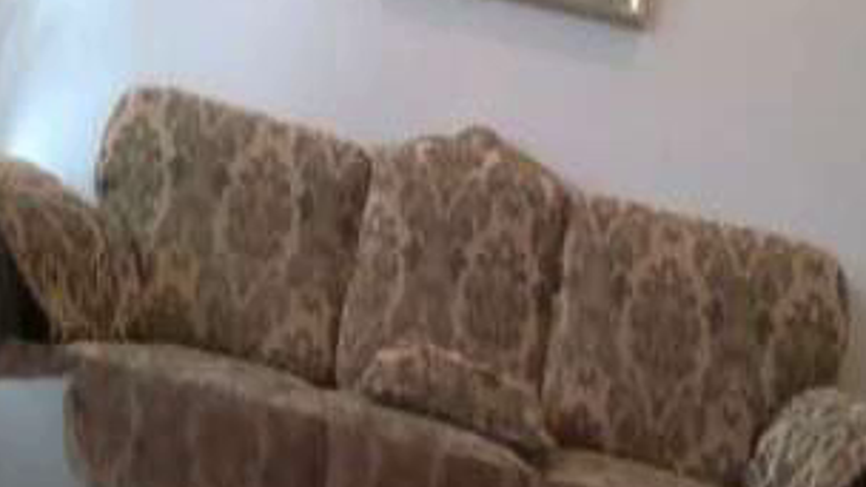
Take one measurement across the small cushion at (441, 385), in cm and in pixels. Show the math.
Real span ≈ 37.4 cm
Edge pixels: (375, 362), (541, 420)
Span in pixels = √((541 - 375)² + (420 - 362)²) = 176 px
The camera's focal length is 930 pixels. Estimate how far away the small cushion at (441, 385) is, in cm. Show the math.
Distance from the camera = focal length × real span / span in pixels = 930 × 37.4 / 176 = 197.6 cm
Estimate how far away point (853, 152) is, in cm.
270.9
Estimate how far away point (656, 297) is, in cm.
240.9
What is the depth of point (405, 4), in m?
2.800
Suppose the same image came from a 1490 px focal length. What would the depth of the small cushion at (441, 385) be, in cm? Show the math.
Distance from the camera = focal length × real span / span in pixels = 1490 × 37.4 / 176 = 316.6 cm
